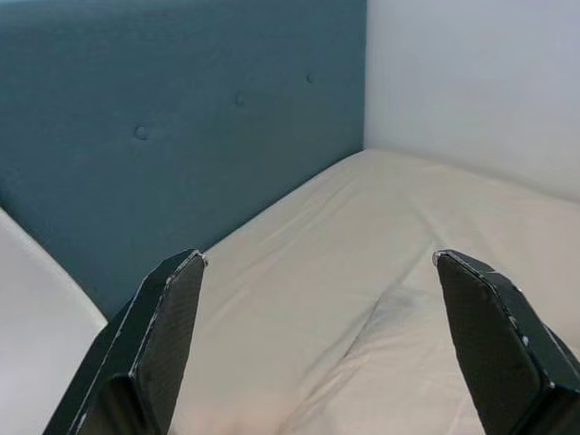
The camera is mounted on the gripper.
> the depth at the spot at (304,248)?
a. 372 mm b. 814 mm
b.
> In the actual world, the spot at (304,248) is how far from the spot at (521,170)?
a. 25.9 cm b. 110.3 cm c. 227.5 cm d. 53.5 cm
d.
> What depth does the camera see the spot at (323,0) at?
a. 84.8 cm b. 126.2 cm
a.
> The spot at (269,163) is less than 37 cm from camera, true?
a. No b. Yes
a.
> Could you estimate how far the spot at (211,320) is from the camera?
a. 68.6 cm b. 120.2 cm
a.
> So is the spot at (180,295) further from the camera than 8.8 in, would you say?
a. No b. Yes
a.
